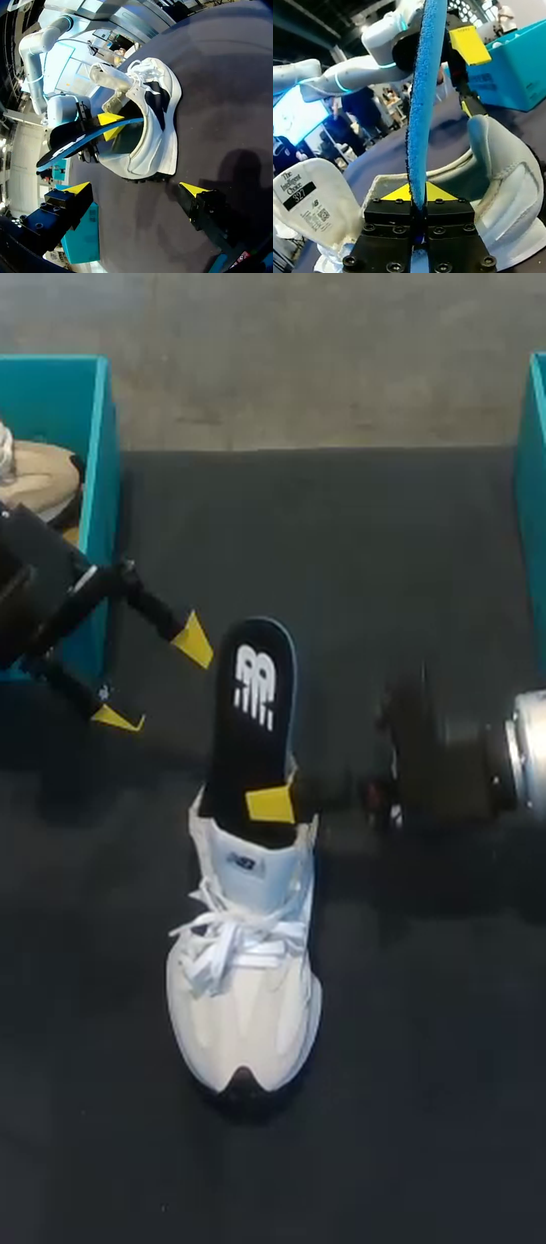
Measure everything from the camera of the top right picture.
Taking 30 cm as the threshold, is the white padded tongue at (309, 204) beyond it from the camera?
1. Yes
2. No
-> 2
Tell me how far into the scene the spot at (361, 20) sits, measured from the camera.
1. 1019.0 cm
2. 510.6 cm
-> 2
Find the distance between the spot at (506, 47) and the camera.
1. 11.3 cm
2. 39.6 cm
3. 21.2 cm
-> 3
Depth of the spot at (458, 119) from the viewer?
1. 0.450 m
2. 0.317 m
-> 1
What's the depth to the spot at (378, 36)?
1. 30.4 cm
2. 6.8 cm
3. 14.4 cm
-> 1
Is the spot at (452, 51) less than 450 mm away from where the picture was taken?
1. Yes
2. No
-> 1
